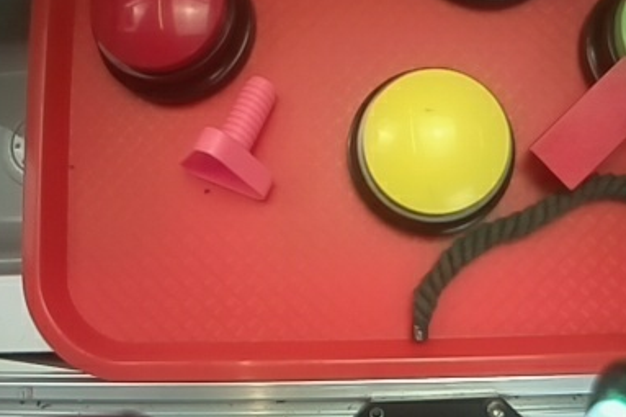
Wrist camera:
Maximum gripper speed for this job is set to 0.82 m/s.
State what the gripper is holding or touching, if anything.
The gripper doesn't appear to be holding or touching anything in view.

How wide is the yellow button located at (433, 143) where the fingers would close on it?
81 mm

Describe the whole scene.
A red tray with a raised rim holds several large dome-shaped push buttons, including a yellow one and a red one, with others cut off at the edges. A pink plastic bolt, a dark twisted rope and a reddish-pink block also lie on the tray. A metallic surface or frame is visible below the tray.

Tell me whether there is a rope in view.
Yes, there is.

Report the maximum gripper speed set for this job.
0.82 m/s

